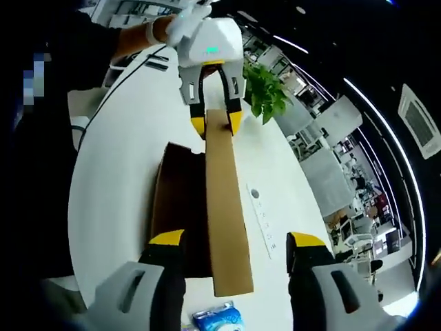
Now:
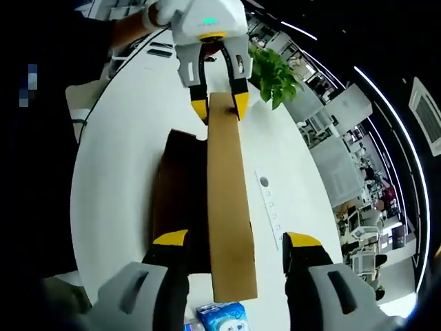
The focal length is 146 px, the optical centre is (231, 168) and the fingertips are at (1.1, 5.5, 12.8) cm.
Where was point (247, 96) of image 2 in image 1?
[240, 114]
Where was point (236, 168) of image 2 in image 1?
[232, 180]
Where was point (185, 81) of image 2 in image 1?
[186, 99]
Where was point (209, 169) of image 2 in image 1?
[207, 180]
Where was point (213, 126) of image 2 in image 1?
[210, 141]
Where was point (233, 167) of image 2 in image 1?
[228, 178]
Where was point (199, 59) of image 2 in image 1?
[199, 80]
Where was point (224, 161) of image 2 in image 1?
[220, 172]
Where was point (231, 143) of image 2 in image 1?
[227, 157]
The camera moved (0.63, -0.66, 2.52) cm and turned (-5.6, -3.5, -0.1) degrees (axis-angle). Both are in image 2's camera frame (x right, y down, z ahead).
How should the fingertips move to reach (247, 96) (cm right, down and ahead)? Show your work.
Same point in image 1: (240, 114)
Lens distortion: small
With the camera's turn undone = (240, 114) rotated by (5.6, 3.5, 0.1) degrees = (250, 97)
Parallax in x = 250 - 247 = 3 px, too small to triangulate
Depth by eye ~ 19.4 cm
Right of the camera ~ 2.3 cm
Down from the camera ~ -10.4 cm
From the fingertips = (right, down, depth) - fingertips = (2.3, -10.4, 19.4) - (1.1, 5.5, 12.8) = (1.2, -15.9, 6.6) cm
Between the fingers? no
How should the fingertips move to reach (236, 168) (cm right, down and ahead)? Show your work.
Same point in image 1: (232, 180)
Lens distortion: small
With the camera's turn undone = (232, 180) rotated by (5.6, 3.5, 0.1) degrees = (241, 166)
Parallax in x = 241 - 236 = 5 px, too small to triangulate
Depth by eye ~ 15.9 cm
Right of the camera = (x - centre x) * depth / focal length = (236 - 231) * 15.9 / 146 = 0.5 cm
Down from the camera = (y - centre y) * depth / focal length = (168 - 168) * 15.9 / 146 = 0.0 cm
From the fingertips = (right, down, depth) - fingertips = (0.5, 0.0, 15.9) - (1.1, 5.5, 12.8) = (-0.6, -5.5, 3.1) cm
Between the fingers? no
